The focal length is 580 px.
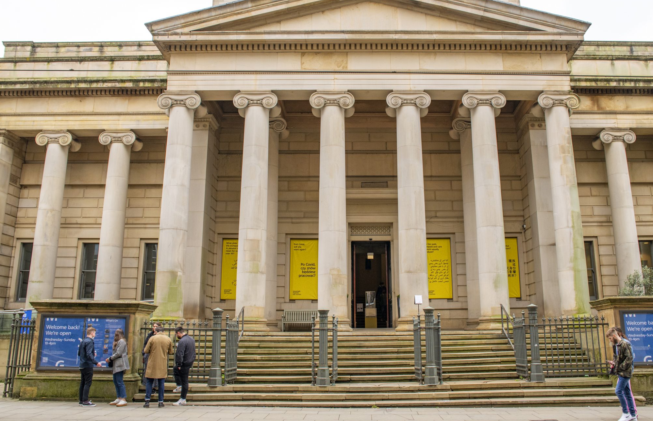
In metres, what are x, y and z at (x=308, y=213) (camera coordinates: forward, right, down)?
(24.94, -0.77, 0.13)

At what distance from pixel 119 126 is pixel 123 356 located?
13.4m

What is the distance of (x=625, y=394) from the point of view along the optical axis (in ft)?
34.3

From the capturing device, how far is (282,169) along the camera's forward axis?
25.2 m

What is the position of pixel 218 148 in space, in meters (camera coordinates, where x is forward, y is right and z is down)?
(24.91, -4.62, -2.65)

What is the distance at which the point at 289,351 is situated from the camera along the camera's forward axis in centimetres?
1618

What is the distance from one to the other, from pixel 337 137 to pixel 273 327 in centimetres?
820

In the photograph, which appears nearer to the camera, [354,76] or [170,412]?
[170,412]

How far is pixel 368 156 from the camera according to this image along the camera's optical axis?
25.2 meters

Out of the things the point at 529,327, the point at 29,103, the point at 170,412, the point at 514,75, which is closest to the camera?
the point at 170,412

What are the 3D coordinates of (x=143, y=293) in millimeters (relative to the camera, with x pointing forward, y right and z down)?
(24675, -7640, 3468)

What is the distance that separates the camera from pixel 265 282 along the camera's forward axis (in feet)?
63.0

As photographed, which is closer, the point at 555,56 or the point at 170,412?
the point at 170,412

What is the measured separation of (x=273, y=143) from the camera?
23.1 meters

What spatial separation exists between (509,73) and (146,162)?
1542 centimetres

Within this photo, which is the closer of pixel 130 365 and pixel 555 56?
pixel 130 365

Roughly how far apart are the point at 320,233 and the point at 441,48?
25.8 ft

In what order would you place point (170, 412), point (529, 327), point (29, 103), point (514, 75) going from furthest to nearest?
1. point (29, 103)
2. point (514, 75)
3. point (529, 327)
4. point (170, 412)

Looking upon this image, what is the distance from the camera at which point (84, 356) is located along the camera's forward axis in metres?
13.0

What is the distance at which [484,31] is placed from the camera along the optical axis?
19941mm

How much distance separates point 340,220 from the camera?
1922cm

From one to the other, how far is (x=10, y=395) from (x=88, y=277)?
11297 millimetres

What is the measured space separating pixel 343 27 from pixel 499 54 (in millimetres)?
5618
